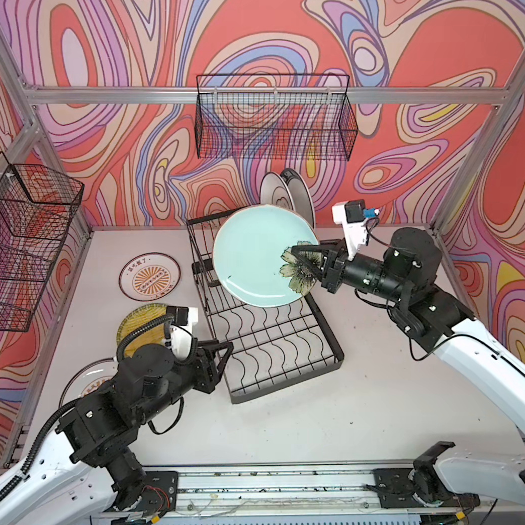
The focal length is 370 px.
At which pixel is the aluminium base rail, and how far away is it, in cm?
(305, 506), 74.4 cm
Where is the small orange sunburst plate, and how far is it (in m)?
(147, 276), 1.098 m
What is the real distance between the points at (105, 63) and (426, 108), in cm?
81.3
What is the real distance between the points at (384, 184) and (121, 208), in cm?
84.7
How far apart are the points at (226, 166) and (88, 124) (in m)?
0.389
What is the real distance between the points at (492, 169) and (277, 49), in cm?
66.7
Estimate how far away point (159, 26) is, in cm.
82.2
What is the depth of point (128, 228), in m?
1.271
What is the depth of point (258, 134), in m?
1.024
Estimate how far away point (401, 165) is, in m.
1.104
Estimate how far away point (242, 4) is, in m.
0.790
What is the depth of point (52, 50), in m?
0.847
